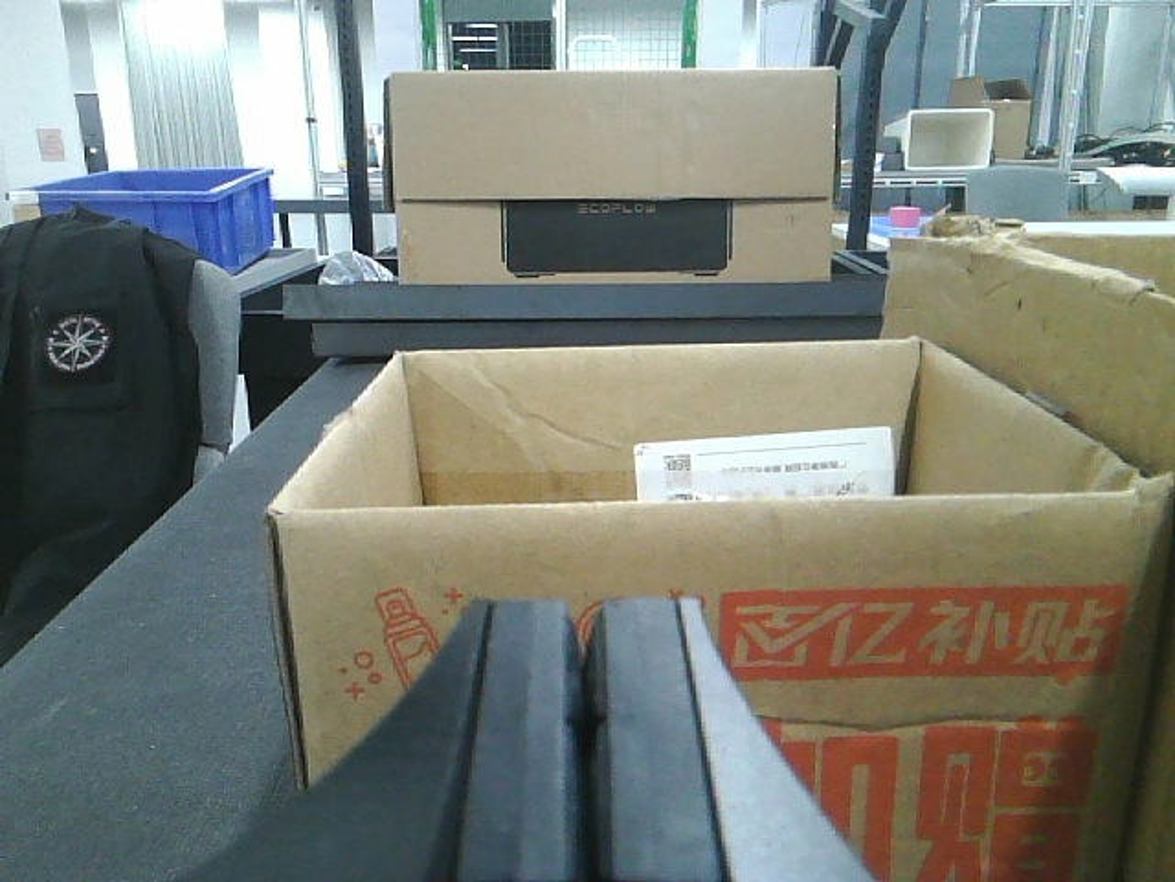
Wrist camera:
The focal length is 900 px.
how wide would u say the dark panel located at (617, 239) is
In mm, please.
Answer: 73 mm
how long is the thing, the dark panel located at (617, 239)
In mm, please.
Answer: Maybe 240 mm.
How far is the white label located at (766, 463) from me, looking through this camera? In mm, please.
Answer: 346 mm, roughly.
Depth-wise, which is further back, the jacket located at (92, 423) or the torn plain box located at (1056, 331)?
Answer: That would be the jacket.
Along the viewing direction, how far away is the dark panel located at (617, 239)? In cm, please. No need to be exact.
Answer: The dark panel located at (617, 239) sits about 96 cm away.
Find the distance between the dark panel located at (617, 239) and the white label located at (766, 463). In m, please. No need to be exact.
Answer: roughly 0.65 m
